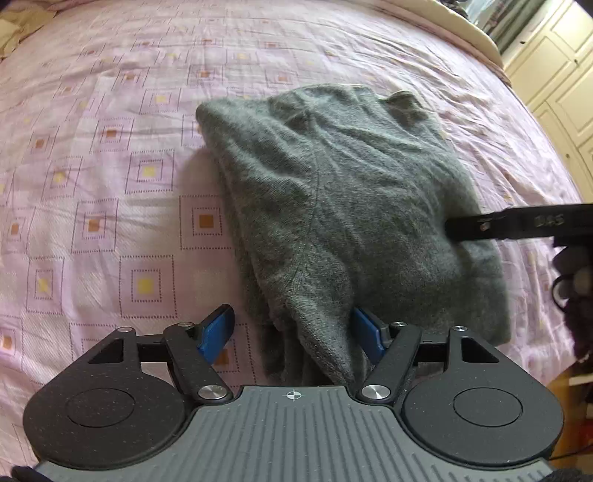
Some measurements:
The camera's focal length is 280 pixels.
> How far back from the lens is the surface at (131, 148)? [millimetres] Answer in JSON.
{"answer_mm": 178}
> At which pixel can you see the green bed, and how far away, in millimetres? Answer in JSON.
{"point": null, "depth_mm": null}
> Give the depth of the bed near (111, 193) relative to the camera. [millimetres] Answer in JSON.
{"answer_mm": 162}
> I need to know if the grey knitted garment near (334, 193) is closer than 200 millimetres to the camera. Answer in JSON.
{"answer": true}
